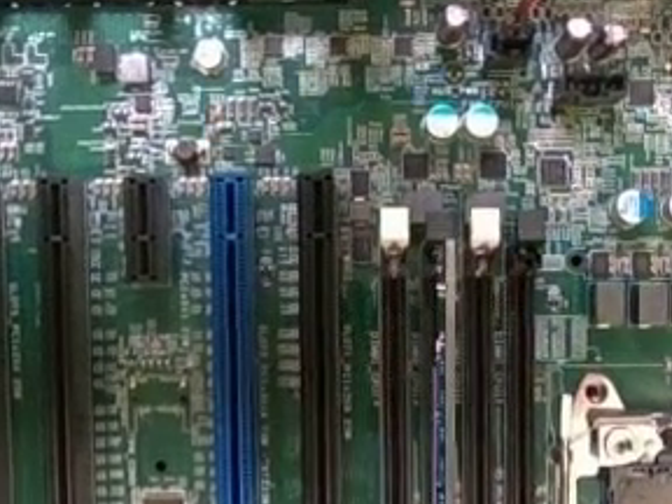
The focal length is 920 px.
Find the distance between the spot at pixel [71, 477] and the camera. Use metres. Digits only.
0.216
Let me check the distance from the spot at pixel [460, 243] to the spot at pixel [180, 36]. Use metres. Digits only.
0.085
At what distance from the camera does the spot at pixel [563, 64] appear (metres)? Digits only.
0.229
